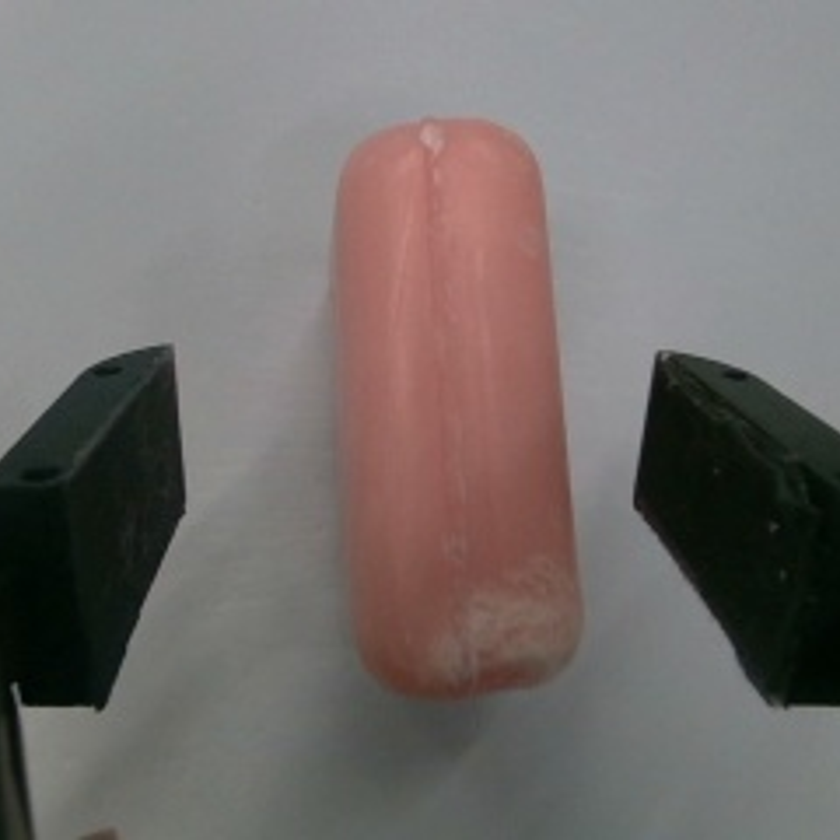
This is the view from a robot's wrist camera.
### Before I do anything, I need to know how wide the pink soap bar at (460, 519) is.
3 cm.

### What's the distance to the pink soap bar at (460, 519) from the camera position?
9 cm.

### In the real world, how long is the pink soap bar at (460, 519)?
7 cm.

